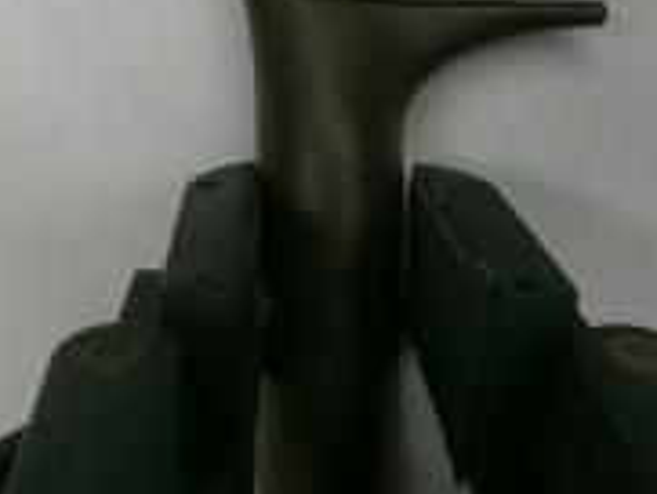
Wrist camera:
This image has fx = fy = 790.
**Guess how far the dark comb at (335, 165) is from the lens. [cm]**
~9 cm.

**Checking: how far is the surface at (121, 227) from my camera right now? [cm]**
~12 cm.

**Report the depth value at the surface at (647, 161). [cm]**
~11 cm.

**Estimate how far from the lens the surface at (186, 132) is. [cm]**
~11 cm.

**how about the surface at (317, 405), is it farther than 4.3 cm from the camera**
Yes.

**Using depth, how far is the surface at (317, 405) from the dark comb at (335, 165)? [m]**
~0.03 m.

